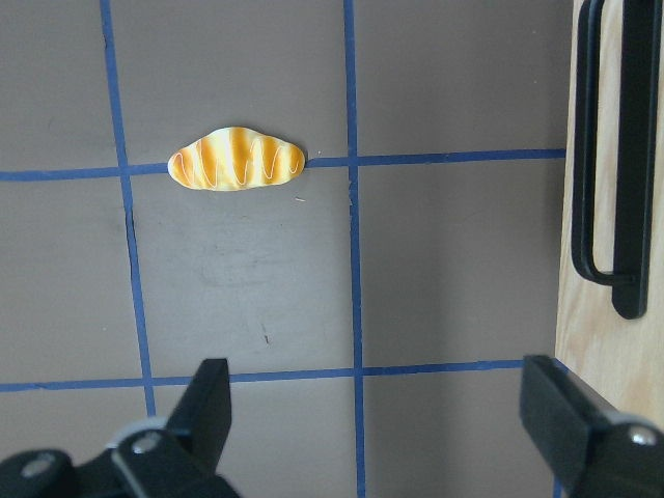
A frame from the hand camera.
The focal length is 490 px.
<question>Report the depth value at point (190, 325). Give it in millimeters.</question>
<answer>Approximately 540 mm.</answer>
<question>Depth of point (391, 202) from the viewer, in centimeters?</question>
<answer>52.0 cm or so.</answer>
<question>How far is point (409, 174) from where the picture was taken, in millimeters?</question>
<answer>Estimated at 514 mm.</answer>
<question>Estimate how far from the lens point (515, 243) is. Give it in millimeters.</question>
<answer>I'd say 532 mm.</answer>
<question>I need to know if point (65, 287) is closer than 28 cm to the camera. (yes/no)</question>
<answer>no</answer>
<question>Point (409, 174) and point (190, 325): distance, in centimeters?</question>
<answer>Straight line: 29.2 cm.</answer>
